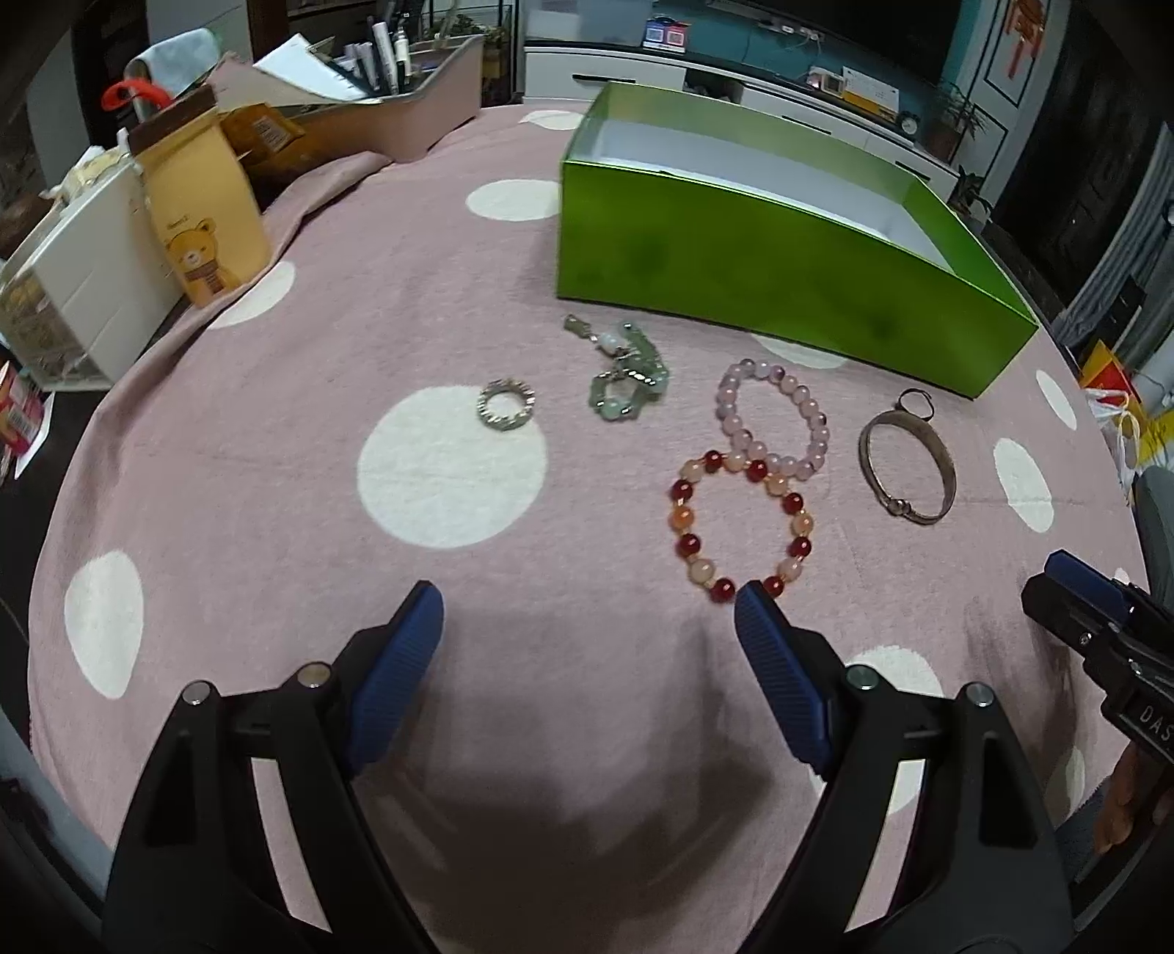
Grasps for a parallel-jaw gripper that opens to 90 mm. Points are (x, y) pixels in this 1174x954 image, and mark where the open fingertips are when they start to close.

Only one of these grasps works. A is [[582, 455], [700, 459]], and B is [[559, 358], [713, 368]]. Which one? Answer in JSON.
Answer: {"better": "B", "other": "misses"}

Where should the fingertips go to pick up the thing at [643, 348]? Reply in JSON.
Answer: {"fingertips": [[597, 358], [683, 371]]}

